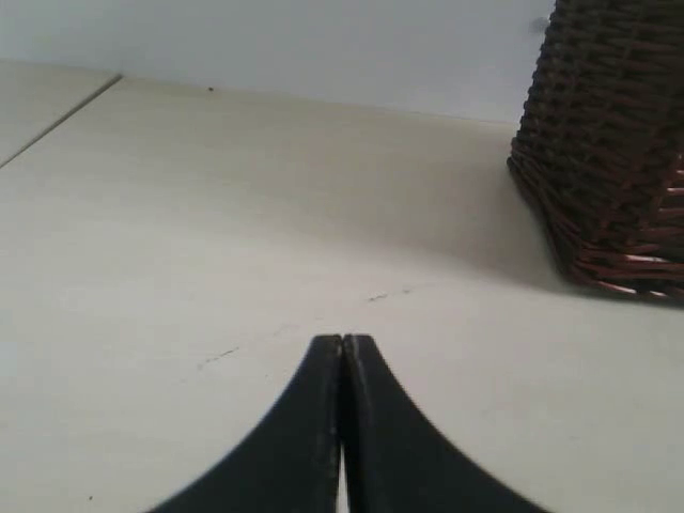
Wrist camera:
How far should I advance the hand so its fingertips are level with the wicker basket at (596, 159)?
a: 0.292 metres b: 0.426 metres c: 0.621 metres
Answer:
a: 0.292 metres
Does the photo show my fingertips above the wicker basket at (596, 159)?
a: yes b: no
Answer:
b: no
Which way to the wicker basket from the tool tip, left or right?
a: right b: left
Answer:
a: right
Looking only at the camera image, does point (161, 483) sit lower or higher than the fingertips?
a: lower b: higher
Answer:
a: lower
